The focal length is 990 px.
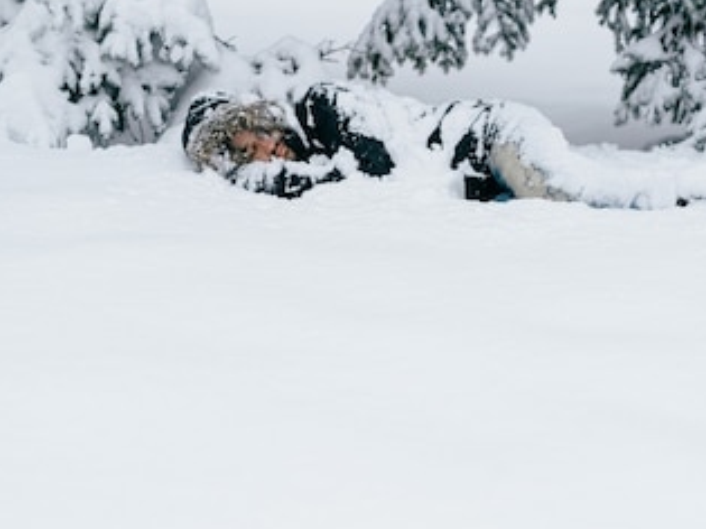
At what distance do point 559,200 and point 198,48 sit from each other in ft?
9.22

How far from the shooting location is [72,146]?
268 inches

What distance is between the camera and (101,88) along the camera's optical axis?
7.35 metres

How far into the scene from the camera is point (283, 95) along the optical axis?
23.6 ft

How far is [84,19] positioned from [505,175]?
3118 millimetres

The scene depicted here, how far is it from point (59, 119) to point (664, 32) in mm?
4587

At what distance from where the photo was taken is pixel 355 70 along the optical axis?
8.79 m

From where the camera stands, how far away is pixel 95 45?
7.06 m

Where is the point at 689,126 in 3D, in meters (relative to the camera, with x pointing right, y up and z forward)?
(2.48, 1.01, 7.39)

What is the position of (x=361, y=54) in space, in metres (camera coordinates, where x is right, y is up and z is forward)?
(0.08, 1.81, 8.72)

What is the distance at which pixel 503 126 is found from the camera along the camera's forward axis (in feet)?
19.9

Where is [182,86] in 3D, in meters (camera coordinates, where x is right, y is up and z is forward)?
(-1.31, 1.37, 7.75)

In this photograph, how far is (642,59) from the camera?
25.9 feet

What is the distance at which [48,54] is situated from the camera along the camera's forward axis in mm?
7025

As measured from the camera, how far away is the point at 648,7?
25.9 feet

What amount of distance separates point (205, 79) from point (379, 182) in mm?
2216

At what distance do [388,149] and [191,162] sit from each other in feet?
4.17

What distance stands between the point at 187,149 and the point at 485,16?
132 inches
